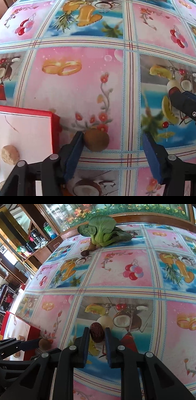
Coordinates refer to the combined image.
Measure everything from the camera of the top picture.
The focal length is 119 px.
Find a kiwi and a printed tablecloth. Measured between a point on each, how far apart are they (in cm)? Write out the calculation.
Kiwi: pixel (96, 140), depth ≈ 10.7 cm
Printed tablecloth: pixel (79, 85), depth ≈ 12.7 cm
Offset in the image plane ≈ 5.9 cm
Depth offset = 12.7 - 10.7 = 2.0 cm
Total distance = √(offset in the image plane² + depth offset²) = √(5.9² + 2.0²) = 6.2 cm
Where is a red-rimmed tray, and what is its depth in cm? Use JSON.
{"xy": [54, 129], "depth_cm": 9.8}
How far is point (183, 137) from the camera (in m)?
0.132
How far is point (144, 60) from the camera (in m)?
0.144
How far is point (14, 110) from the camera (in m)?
0.083
